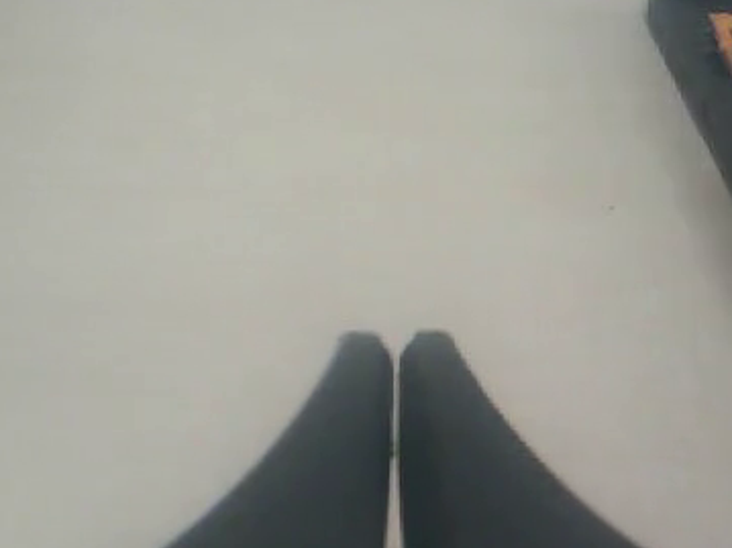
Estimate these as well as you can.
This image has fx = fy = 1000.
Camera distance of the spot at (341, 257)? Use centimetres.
41.0 cm
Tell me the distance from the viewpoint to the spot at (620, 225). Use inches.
16.1 in
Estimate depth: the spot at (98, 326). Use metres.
0.392 m
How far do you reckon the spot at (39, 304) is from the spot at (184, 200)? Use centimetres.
7.4 cm
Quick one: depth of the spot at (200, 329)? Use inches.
15.3 in
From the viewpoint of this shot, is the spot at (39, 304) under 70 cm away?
yes
